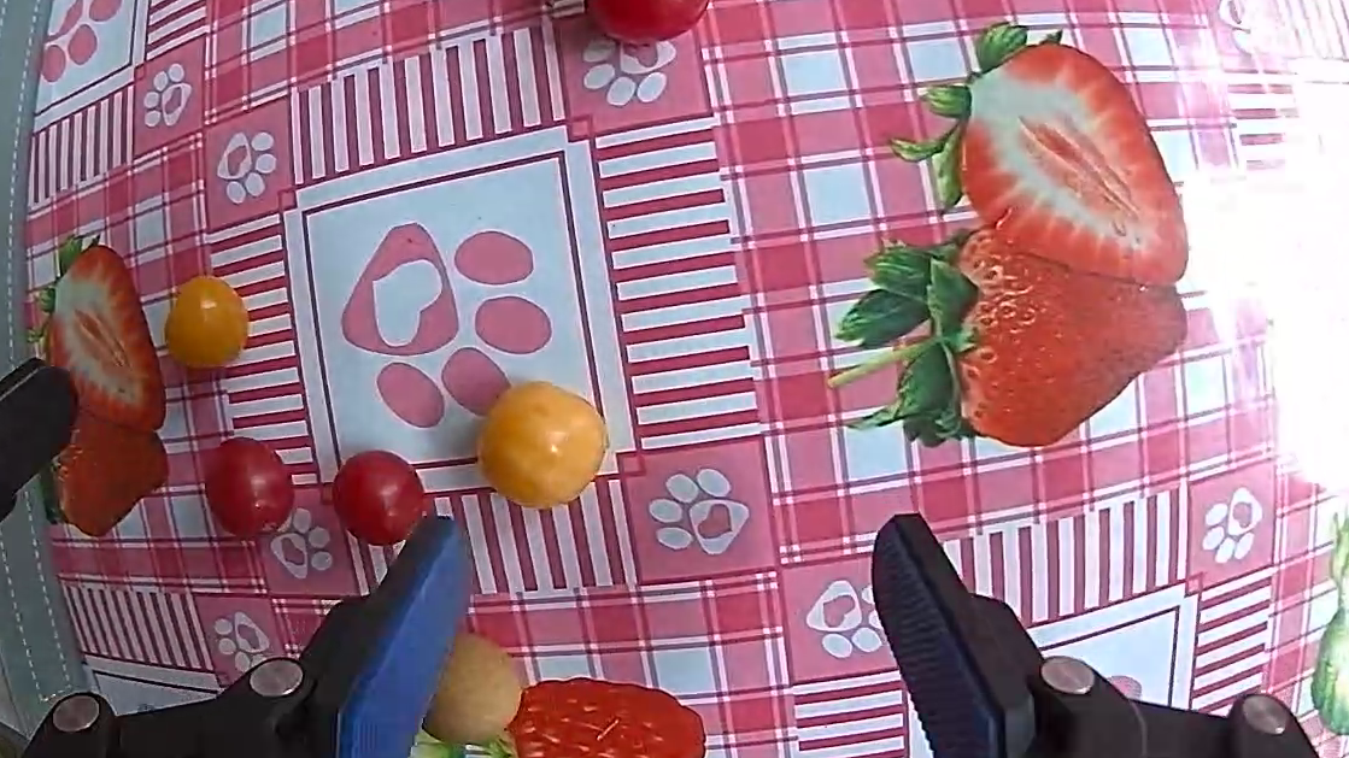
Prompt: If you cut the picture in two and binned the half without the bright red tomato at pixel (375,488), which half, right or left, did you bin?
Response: Right

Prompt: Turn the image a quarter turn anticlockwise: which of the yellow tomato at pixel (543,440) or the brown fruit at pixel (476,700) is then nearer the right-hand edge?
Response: The brown fruit

